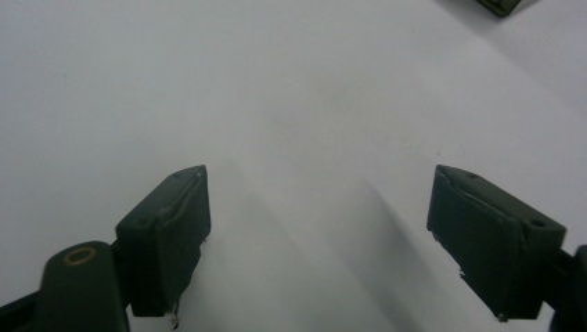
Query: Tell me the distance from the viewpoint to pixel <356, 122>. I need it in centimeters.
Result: 14.0 centimeters.
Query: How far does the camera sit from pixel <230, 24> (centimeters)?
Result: 15.7 centimeters.
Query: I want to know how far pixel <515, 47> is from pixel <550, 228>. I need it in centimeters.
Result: 15.7 centimeters.
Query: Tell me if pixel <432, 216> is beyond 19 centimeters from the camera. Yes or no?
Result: No.
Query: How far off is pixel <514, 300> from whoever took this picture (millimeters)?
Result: 65 millimeters.
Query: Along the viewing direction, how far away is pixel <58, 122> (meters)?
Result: 0.125 meters.
